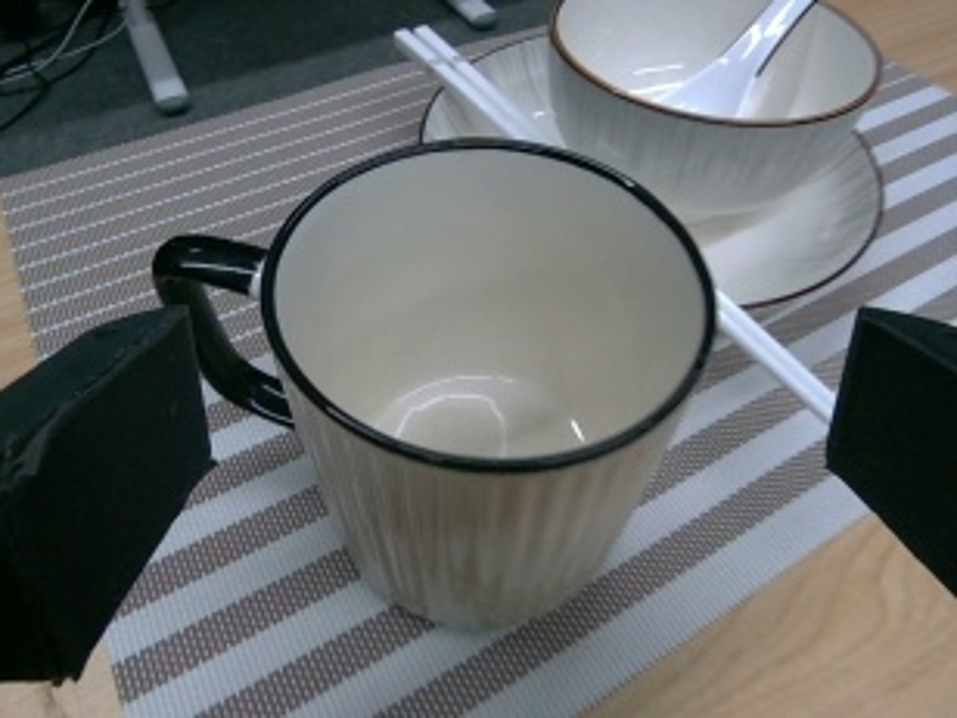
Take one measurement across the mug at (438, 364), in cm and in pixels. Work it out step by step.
Actual span ≈ 9.2 cm
Edges: (315, 461), (653, 197)
Apparent span = sqrt((653 - 315)^2 + (461 - 197)^2) = 429 px
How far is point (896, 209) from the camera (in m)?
0.307
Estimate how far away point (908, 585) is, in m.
0.199
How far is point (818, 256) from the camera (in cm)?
25.4
